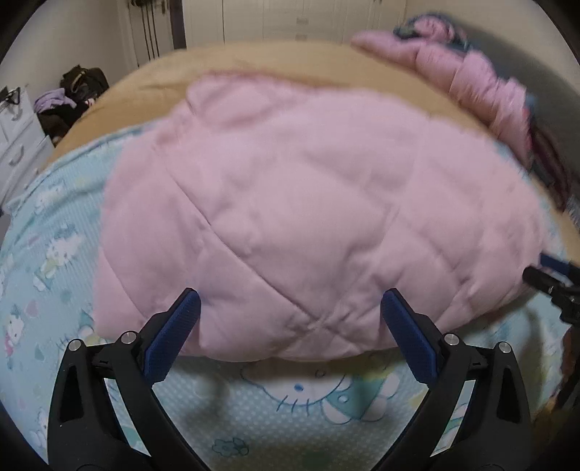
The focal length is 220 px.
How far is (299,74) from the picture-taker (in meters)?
0.53

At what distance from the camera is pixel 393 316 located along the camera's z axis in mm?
96

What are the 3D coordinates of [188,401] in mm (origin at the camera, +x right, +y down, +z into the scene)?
(-73, 123, 113)

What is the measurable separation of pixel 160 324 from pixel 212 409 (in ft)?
0.30

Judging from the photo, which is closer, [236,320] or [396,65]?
[236,320]

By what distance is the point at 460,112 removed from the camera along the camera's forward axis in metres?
0.58

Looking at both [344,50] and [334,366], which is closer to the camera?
[334,366]

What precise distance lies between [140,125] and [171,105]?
0.10 metres

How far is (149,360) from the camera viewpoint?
0.06 m

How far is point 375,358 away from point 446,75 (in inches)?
44.08

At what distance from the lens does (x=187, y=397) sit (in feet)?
0.38

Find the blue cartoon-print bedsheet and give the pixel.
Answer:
(54,253)

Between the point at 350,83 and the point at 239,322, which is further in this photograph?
the point at 350,83

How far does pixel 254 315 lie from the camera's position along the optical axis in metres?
0.10

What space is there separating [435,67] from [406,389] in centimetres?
120.6

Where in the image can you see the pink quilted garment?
(308,203)

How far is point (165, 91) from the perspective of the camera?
467 millimetres

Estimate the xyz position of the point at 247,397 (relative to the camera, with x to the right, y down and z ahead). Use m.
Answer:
(-0.029, 0.115, 0.120)

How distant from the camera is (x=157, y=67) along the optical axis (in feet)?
2.31
